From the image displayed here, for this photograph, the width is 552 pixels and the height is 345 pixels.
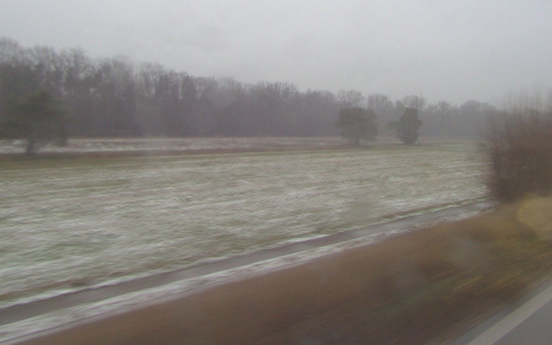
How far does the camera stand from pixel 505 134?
1578cm

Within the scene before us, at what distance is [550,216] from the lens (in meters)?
8.84

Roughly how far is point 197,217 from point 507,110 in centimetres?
1402

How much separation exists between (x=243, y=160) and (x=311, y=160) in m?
9.59

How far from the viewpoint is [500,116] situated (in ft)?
49.6

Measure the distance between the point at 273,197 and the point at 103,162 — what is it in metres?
27.4

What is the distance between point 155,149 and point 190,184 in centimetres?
3800

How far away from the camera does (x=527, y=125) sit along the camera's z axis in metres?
15.5

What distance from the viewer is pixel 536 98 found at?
726 inches

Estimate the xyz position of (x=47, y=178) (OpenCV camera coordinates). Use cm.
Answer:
(-1854, 50, 3540)

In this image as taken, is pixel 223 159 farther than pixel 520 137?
Yes

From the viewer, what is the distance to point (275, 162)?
56.9 metres

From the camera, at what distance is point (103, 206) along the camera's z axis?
2478 centimetres

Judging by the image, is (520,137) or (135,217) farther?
(135,217)

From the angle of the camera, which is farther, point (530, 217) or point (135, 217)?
point (135, 217)

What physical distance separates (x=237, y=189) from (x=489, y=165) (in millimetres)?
18754

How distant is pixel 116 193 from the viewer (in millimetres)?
29256

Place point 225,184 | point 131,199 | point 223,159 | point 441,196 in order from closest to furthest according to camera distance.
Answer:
point 131,199 < point 441,196 < point 225,184 < point 223,159

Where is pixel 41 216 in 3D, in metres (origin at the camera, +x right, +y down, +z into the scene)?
(-11.59, 2.10, 21.59)

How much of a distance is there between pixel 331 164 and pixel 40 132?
35.5 metres

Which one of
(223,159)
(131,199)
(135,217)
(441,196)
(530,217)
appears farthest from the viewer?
(223,159)

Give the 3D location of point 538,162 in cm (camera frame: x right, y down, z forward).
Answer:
(810, -35, 1487)

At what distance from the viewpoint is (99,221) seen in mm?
20890
